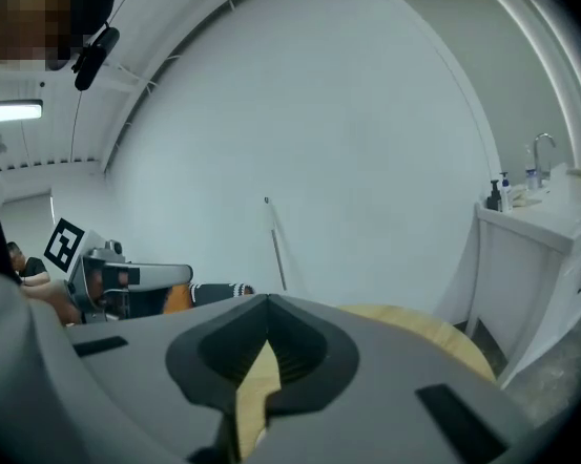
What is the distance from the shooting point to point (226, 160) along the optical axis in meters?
0.85

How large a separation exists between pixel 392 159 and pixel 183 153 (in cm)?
131.9

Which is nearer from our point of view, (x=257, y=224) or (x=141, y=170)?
(x=257, y=224)

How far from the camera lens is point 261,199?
0.84 meters

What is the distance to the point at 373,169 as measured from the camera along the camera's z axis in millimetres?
626

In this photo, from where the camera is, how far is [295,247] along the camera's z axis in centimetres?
84.4

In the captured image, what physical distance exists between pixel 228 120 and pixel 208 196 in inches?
20.09

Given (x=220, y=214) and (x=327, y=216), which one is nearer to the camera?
(x=327, y=216)

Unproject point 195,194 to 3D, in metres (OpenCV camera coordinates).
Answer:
(-0.668, -0.260, 0.987)

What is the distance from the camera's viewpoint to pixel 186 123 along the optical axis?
879 mm

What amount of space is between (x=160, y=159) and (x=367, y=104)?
156.4 cm

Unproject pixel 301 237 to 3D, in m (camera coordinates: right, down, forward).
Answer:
(0.054, 0.030, 0.821)

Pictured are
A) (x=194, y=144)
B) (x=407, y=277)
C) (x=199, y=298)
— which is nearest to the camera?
(x=407, y=277)

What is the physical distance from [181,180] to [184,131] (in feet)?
1.24

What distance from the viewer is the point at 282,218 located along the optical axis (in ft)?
2.72

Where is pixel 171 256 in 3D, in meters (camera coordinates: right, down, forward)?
(-1.099, 0.249, 1.247)

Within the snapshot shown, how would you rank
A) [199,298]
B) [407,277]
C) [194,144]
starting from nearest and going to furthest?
[407,277], [194,144], [199,298]

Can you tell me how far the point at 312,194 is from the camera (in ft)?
2.45

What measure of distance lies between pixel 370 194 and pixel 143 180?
193.4cm

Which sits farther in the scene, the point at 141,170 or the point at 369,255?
the point at 141,170

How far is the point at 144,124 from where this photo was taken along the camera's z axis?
3.363 ft

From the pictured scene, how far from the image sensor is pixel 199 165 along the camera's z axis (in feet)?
3.03

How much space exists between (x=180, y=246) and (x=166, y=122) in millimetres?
1099
